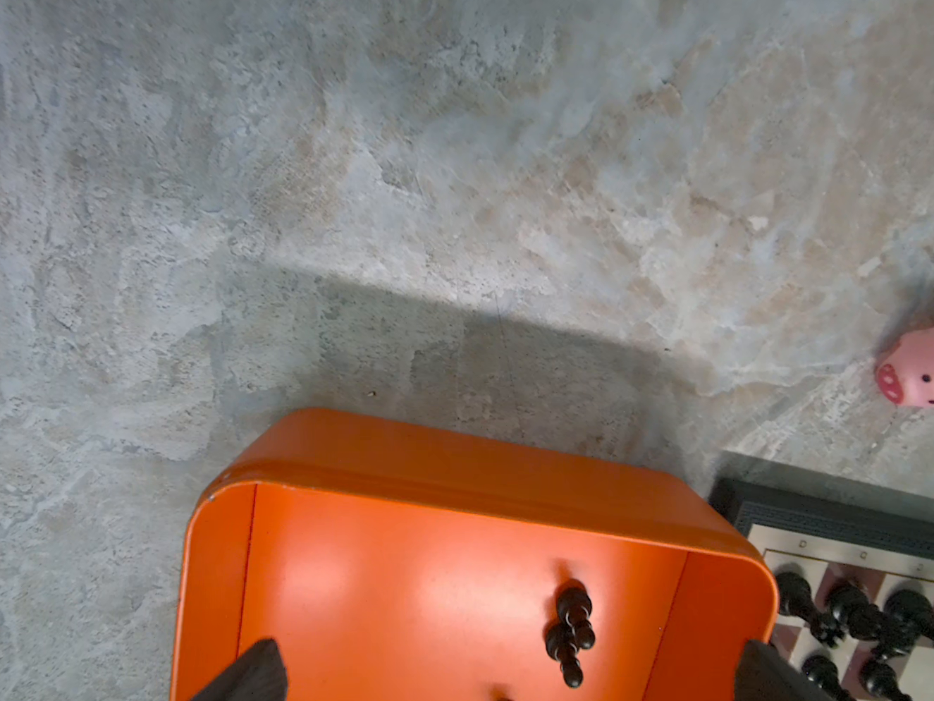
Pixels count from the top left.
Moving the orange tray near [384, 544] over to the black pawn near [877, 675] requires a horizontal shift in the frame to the right.
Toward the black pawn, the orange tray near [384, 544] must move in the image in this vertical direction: down.
